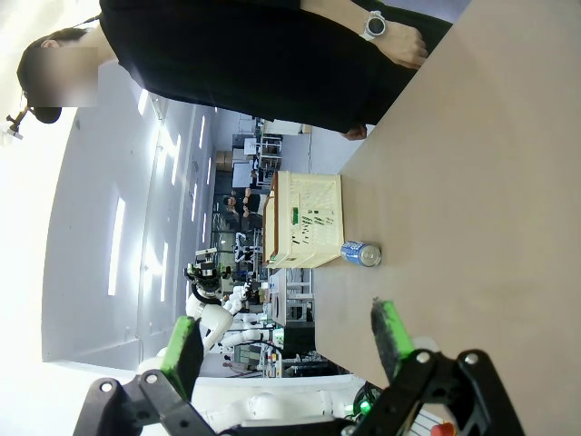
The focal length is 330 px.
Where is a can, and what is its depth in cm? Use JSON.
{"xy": [361, 253], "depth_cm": 65.6}
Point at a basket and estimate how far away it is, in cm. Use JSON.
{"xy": [303, 208], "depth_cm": 85.4}
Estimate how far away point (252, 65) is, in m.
0.587
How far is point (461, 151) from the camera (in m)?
0.393
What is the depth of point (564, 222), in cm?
22.3
